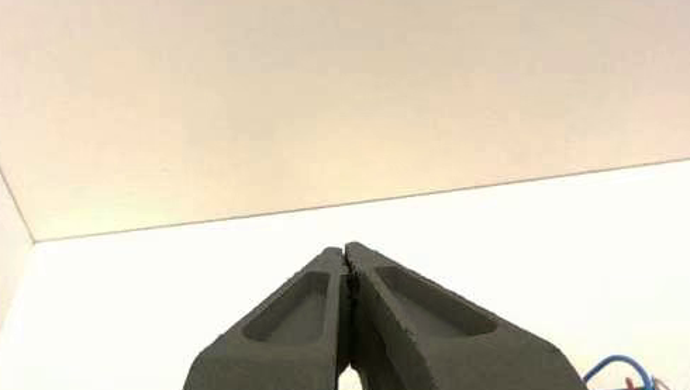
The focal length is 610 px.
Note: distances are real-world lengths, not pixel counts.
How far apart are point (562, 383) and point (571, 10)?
53.8 cm

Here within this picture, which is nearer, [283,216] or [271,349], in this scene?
[271,349]

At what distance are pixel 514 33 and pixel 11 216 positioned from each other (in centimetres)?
52.0

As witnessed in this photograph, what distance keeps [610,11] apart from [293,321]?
21.72 inches

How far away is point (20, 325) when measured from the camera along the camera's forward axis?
1.810 feet

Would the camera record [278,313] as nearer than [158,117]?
Yes

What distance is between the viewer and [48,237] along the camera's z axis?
638mm

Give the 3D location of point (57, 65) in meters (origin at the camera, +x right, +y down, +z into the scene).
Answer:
(-0.259, -0.116, 0.526)

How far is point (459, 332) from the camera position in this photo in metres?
0.09

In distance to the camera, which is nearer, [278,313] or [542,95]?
[278,313]

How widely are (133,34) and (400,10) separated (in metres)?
0.23

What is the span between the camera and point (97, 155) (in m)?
0.58

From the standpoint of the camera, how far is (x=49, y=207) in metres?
0.61

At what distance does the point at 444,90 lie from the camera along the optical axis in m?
0.58

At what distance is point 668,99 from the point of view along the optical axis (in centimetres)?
61.9

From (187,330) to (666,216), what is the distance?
0.46 metres

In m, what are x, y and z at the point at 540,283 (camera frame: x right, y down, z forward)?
(0.171, 0.078, 0.556)

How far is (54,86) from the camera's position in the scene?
1.763 ft

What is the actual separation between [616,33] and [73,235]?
0.58 m

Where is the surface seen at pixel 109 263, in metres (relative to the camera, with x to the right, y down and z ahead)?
(-0.238, 0.070, 0.604)

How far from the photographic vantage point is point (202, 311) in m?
0.55
